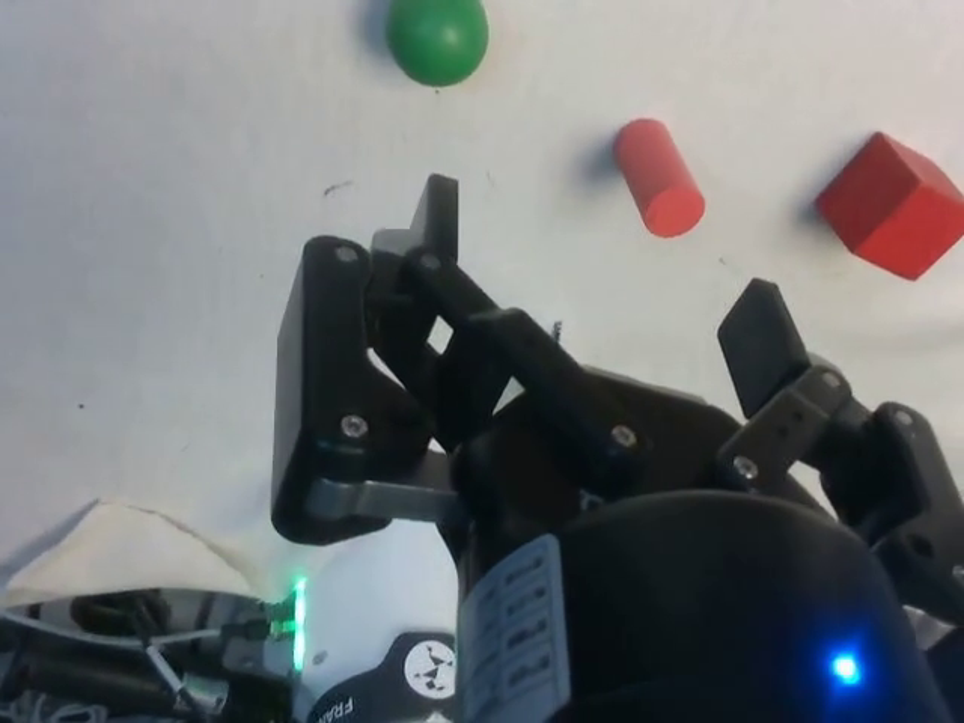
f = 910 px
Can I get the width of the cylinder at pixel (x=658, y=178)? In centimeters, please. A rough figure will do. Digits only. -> 3
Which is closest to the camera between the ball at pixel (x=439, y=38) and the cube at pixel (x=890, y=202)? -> ball
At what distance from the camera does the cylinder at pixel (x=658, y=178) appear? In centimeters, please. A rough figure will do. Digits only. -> 42
